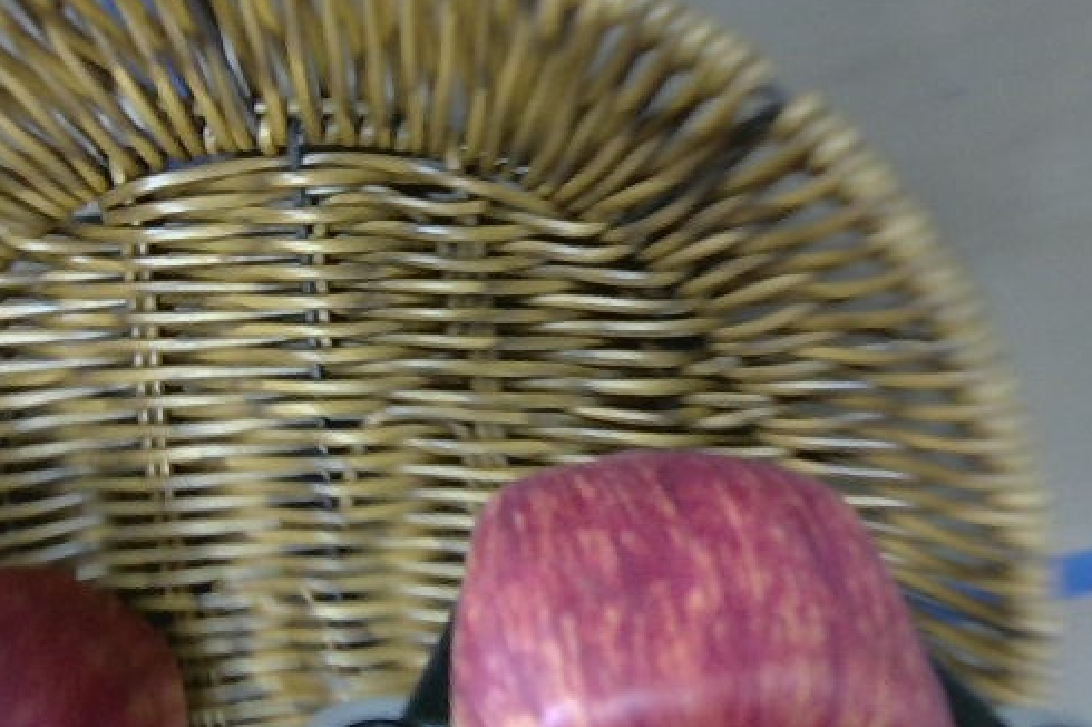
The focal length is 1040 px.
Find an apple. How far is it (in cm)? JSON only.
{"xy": [689, 661], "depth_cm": 10.6}
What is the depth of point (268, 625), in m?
0.217
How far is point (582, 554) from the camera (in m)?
0.115
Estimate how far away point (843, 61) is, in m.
0.192
